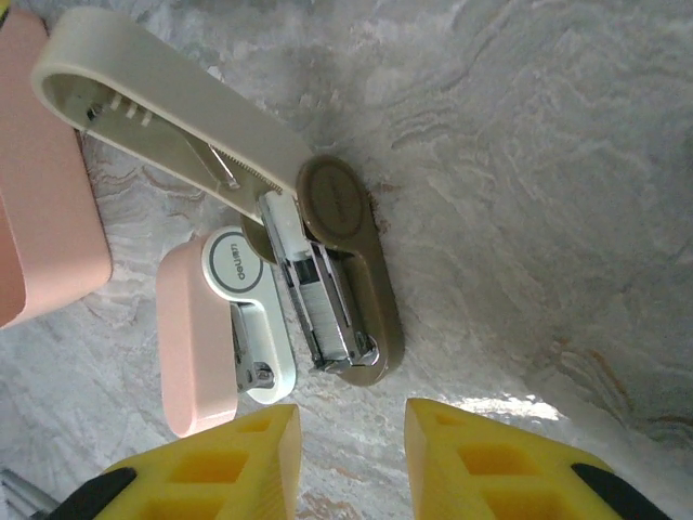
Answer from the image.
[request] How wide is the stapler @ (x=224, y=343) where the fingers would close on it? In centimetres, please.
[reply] 4.2 centimetres
